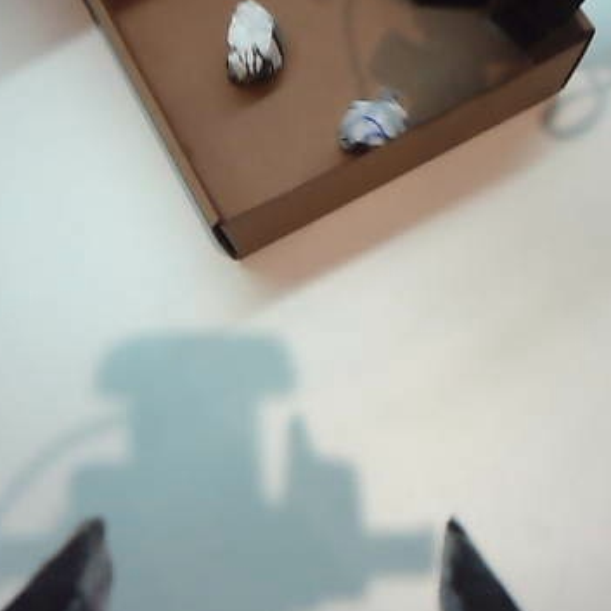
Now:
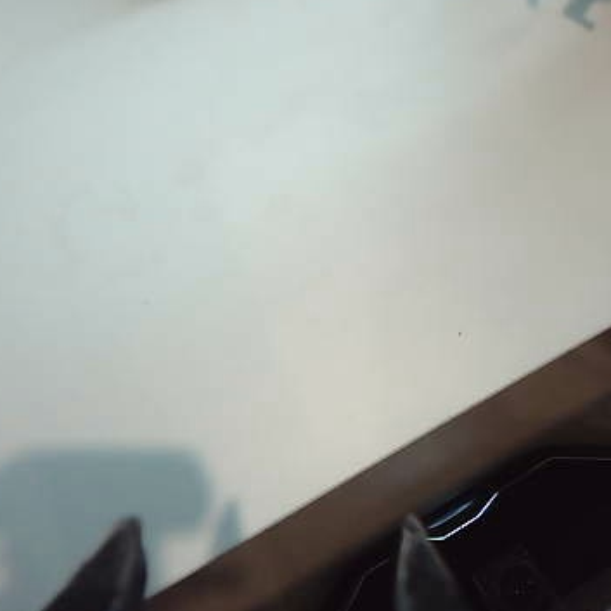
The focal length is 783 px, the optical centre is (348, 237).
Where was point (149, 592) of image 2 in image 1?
on the gripper
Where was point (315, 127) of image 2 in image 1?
[409, 448]
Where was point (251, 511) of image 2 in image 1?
out of view
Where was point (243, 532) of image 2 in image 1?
out of view
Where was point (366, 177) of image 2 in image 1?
[462, 502]
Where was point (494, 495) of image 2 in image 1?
hidden
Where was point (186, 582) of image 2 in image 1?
out of view
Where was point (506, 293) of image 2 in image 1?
out of view
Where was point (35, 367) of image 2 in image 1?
out of view
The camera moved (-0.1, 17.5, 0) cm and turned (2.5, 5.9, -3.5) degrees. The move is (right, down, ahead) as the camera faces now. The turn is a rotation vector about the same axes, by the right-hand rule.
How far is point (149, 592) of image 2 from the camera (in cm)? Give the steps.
Same point in image 1: it moves with the camera, so can't triangulate
Estimated depth ≈ 30.9 cm
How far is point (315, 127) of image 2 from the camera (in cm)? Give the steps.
Same point in image 1: (409, 448)
Lens distortion: small
Corrected for the turn = (409, 448) rotated by (-2.5, -5.9, 3.5) degrees = (314, 486)
Shift in y = 486 - 127 = 359 px
Pixels from centre = 486 - 237 = 249 px
Depth = (focal length * move down - pixels from centre * move ahead) / shift = (783 * 17.5 - 249 * 0) / 359 = (13702.5 - 0) / 359 = 13702.5 / 359 = 38.2 cm
